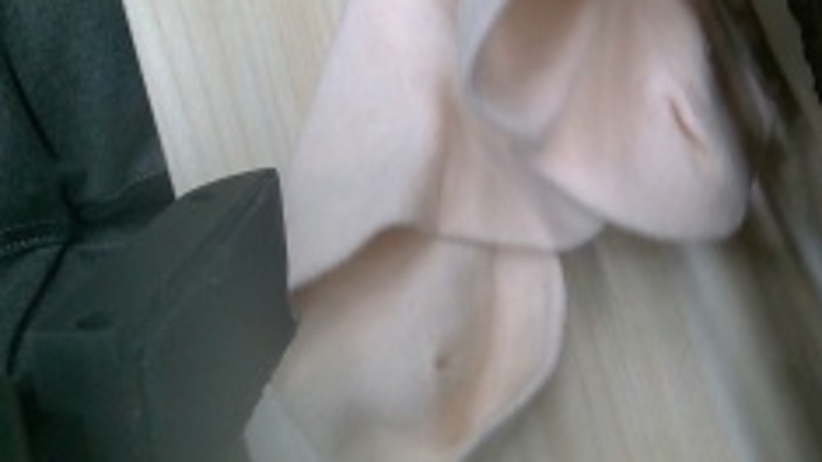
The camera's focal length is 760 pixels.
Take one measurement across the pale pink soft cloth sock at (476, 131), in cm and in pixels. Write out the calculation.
Real span ~ 10.2 cm
Edges: (321, 94), (742, 196)
Apparent span = sqrt((742 - 321)**2 + (196 - 94)**2) = 433 px
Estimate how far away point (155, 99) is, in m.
0.19
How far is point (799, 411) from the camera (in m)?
0.17
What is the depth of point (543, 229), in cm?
17.8
